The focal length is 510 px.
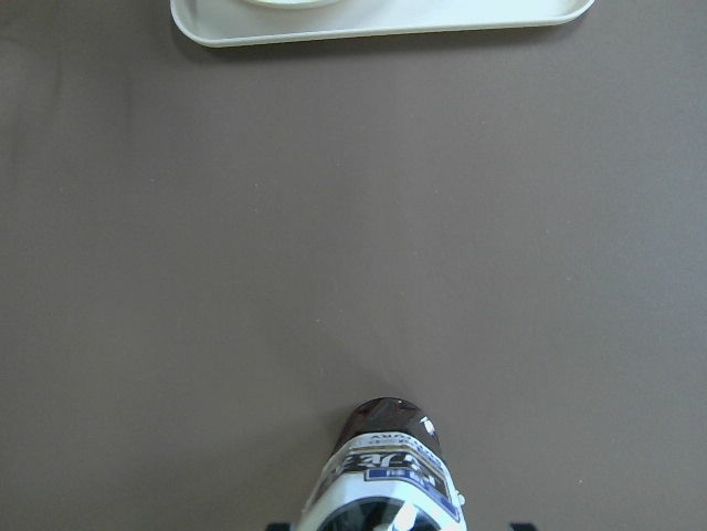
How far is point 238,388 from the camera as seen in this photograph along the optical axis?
35.2 centimetres

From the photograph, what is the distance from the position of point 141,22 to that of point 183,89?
0.064 metres

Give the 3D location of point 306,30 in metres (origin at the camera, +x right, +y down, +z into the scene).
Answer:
(-0.035, -0.170, 0.372)

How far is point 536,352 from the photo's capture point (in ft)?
1.114

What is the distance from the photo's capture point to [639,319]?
337mm

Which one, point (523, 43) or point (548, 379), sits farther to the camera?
point (523, 43)

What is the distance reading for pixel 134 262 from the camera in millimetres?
367

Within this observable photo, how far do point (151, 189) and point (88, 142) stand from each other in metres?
0.062

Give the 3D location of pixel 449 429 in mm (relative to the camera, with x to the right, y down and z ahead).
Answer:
(62, 110, 338)

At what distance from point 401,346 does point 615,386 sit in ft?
0.464

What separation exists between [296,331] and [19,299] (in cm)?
20.5

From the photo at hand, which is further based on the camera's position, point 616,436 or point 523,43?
point 523,43

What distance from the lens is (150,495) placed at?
348 millimetres

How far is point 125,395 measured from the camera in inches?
14.05

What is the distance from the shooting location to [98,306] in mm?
365

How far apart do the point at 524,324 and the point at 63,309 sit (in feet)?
1.062

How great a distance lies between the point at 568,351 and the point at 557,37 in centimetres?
21.9

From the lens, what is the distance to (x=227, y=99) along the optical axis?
1.229ft

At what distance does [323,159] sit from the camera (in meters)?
0.364

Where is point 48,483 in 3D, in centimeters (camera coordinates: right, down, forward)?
(-21.4, 15.3, 35.4)

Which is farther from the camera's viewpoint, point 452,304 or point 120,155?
point 120,155
